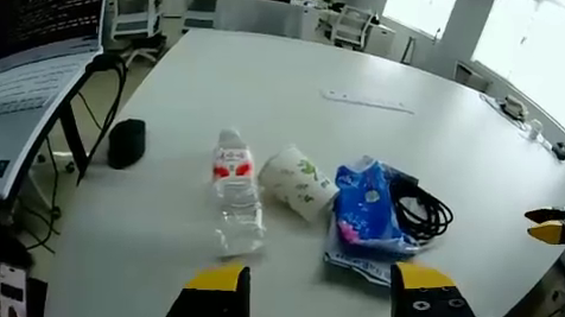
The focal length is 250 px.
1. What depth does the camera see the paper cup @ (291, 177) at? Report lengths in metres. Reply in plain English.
That's 0.273 m.
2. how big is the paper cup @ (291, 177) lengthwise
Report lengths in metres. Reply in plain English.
around 0.085 m
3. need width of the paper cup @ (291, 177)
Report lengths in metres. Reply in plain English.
Maybe 0.054 m.
